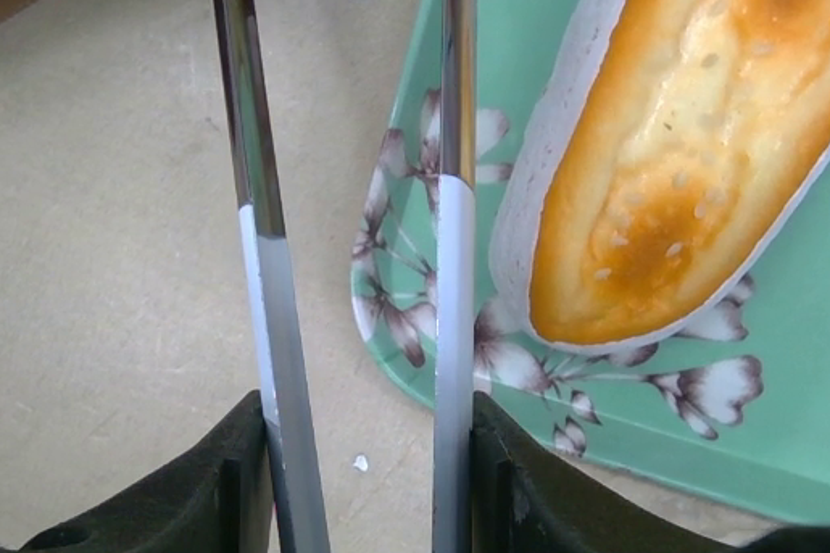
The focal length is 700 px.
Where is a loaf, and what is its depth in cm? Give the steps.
Location: (737, 31)
Opposite edges: (563, 40), (817, 175)
Size in pixels = √((817 - 563)² + (175 - 40)²) = 288 px
Real size ≈ 7.0 cm
Distance = focal length × real size / size in pixels = 700 × 7.0 / 288 = 17.0 cm
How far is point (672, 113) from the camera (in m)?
0.163
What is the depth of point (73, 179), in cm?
23.3
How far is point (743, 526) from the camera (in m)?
0.236
